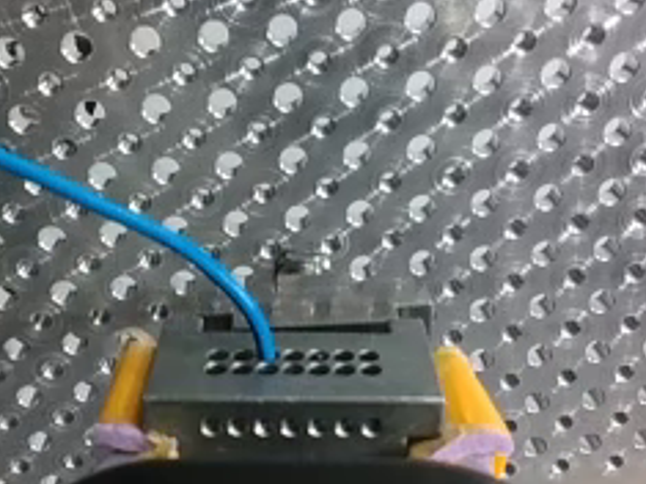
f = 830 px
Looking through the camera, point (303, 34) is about 24.2 cm away.
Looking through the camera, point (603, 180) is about 26.9 cm away.
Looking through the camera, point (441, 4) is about 24.1 cm away.
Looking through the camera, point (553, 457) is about 31.6 cm away.
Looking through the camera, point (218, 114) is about 25.0 cm away.
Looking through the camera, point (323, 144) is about 25.6 cm away.
